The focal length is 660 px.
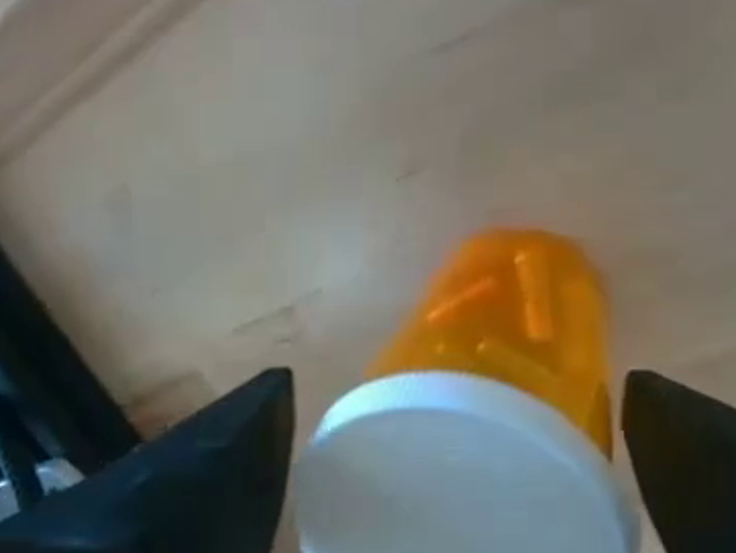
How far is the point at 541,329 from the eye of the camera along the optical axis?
0.358 feet

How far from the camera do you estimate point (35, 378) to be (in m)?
0.196

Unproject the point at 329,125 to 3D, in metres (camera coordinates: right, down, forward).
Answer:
(-0.008, -0.032, 0.141)

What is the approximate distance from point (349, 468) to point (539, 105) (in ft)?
0.248

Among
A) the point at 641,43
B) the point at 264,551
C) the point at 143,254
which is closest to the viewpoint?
the point at 264,551

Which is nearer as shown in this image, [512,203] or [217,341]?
[512,203]

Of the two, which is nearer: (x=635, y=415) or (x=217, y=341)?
(x=635, y=415)

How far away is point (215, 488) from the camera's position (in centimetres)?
7.4

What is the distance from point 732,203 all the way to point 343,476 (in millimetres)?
86

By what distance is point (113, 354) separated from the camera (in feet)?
0.637

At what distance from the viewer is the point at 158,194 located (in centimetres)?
16.4

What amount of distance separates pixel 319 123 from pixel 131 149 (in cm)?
5.0

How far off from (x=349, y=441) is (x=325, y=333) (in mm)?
74

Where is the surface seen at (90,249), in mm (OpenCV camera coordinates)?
(-74, -7, 180)

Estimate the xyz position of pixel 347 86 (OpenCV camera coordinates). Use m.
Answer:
(-0.004, -0.039, 0.136)

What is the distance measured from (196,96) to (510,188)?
73mm

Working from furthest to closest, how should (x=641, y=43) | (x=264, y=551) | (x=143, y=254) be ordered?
(x=143, y=254)
(x=641, y=43)
(x=264, y=551)

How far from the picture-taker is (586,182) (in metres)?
0.127

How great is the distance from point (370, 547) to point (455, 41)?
0.091 metres

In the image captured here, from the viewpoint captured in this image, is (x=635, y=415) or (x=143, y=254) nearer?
(x=635, y=415)

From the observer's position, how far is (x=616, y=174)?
124 mm

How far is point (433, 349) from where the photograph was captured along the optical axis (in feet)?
0.338

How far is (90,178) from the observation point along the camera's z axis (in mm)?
170
